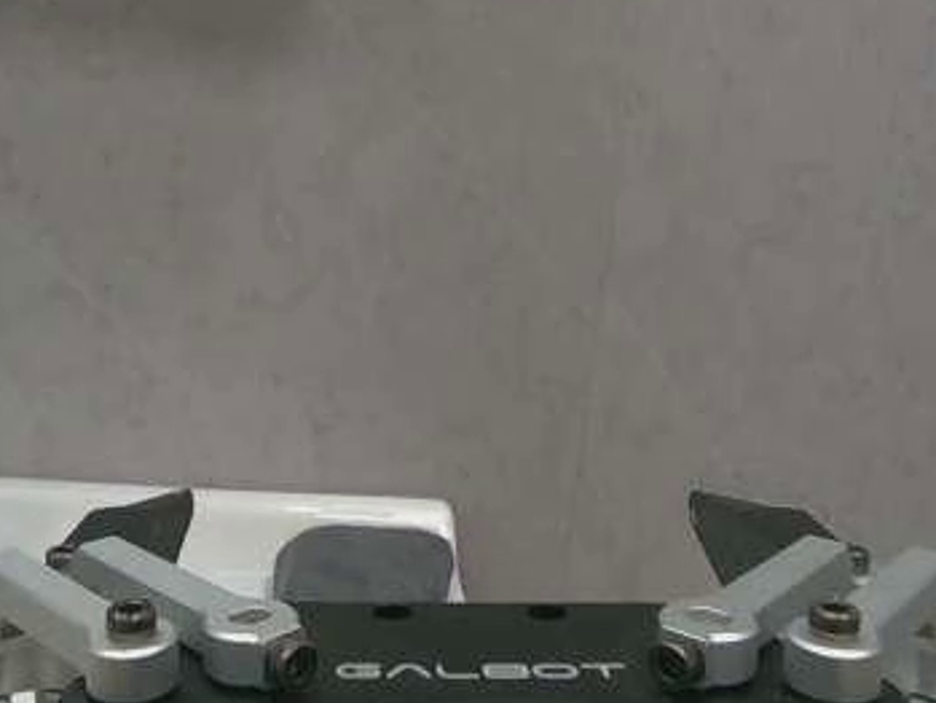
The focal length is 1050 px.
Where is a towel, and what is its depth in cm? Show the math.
Pixel: (363, 562)
Opposite edges: (274, 565), (454, 562)
Apparent size = sqrt((454 - 274)^2 + (565 - 562)^2) = 180 px
Real size ≈ 9.2 cm
Depth = focal length * real size / apparent size = 1050 * 9.2 / 180 = 53.7 cm
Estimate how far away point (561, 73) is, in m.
0.579
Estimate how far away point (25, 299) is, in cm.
56.5
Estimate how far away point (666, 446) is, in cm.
62.6
